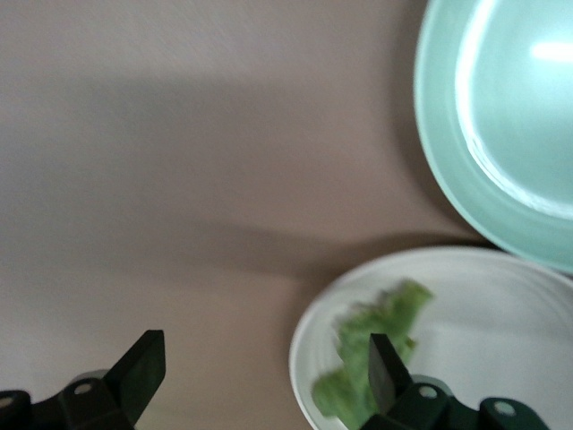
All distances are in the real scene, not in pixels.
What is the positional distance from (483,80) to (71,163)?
267mm

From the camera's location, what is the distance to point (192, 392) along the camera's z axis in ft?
1.008

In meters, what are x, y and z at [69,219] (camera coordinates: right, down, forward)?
(-0.172, 0.001, 0.269)

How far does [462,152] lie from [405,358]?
0.422 feet

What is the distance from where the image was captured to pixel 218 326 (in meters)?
0.272

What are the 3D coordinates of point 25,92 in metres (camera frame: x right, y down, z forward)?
(-0.182, -0.087, 0.238)

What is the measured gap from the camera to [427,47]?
0.506ft

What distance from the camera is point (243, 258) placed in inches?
9.63

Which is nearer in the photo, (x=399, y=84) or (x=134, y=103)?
(x=399, y=84)

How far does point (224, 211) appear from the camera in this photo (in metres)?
0.235

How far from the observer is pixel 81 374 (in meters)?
0.332

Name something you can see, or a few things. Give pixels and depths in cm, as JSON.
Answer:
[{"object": "green lettuce", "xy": [357, 346], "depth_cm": 21.7}]

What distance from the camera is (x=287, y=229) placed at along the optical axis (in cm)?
22.9

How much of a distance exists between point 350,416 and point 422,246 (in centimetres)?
12.0

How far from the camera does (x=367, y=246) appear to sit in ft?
0.722

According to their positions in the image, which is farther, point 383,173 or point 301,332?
point 301,332

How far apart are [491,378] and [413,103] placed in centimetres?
18.4

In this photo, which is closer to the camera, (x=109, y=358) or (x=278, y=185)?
(x=278, y=185)
